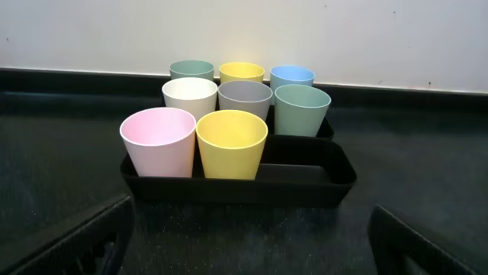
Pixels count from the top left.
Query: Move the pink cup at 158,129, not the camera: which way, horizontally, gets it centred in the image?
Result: right
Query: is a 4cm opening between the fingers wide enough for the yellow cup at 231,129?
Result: no
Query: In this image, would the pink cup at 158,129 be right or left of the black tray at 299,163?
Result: left
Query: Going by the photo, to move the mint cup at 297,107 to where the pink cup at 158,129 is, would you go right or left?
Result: left
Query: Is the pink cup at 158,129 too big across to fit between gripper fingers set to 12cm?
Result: no
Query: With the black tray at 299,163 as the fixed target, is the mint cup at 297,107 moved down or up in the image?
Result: down
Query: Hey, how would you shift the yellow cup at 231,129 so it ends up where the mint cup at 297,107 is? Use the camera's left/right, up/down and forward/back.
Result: right 8.4cm, up 2.9cm, forward 2.1cm
